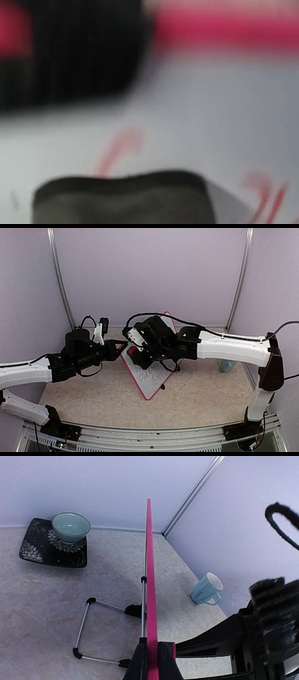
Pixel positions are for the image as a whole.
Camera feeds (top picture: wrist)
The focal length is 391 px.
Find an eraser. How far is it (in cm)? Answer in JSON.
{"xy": [125, 218], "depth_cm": 7.6}
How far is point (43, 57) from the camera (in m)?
0.049
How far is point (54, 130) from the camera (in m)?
0.071
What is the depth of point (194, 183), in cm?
8.0
